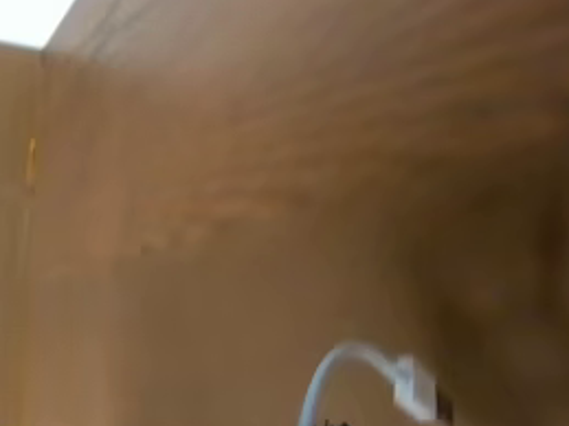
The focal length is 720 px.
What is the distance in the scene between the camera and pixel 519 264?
0.267 m

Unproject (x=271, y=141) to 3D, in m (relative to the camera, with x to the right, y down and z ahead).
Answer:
(-0.010, -0.041, 0.421)

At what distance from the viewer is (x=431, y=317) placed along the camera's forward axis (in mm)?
299

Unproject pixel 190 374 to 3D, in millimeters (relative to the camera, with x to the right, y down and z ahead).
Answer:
(-65, 110, 478)

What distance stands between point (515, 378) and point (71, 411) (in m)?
0.547

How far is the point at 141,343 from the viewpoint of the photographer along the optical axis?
55.3 centimetres

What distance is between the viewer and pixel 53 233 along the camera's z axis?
0.835 m

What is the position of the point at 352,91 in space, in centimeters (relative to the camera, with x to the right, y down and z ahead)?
(3.0, -5.8, 36.2)

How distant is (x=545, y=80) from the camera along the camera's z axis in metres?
0.269

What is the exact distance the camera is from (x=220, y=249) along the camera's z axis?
0.460m

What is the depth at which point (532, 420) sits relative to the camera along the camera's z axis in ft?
0.838

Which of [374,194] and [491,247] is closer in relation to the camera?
[491,247]

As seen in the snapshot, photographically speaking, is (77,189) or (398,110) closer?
(398,110)

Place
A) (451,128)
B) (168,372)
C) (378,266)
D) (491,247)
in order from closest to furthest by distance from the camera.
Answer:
1. (491,247)
2. (451,128)
3. (378,266)
4. (168,372)

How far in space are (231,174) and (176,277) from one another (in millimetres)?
101

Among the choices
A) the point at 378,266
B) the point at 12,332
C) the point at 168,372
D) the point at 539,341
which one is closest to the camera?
the point at 539,341

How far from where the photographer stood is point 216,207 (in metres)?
0.469

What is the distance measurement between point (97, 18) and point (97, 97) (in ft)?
0.316

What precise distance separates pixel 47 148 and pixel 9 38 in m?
0.193

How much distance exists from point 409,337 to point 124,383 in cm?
33.8

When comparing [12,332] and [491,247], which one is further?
[12,332]

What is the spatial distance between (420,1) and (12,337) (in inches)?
30.73

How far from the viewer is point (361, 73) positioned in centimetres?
35.6
